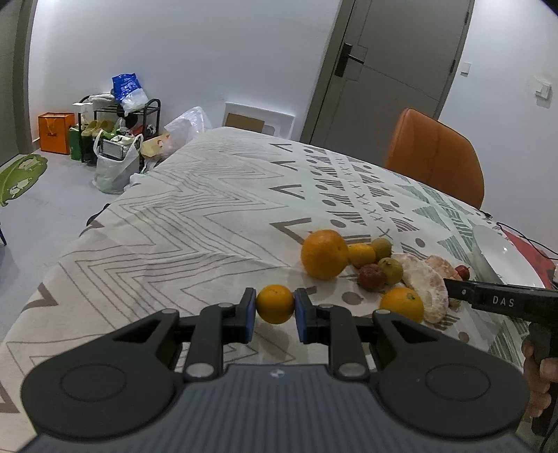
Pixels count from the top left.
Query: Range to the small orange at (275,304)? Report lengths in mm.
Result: The camera is 135 mm from the small orange at (275,304).
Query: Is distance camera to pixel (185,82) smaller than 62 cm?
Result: no
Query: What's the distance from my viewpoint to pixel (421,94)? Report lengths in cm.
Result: It's 138.0 cm away.
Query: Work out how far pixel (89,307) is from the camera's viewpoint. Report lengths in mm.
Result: Roughly 136 mm.
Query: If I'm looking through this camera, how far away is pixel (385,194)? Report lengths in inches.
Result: About 15.6 in.
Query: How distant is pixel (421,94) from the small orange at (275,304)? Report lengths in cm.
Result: Approximately 186.5 cm.
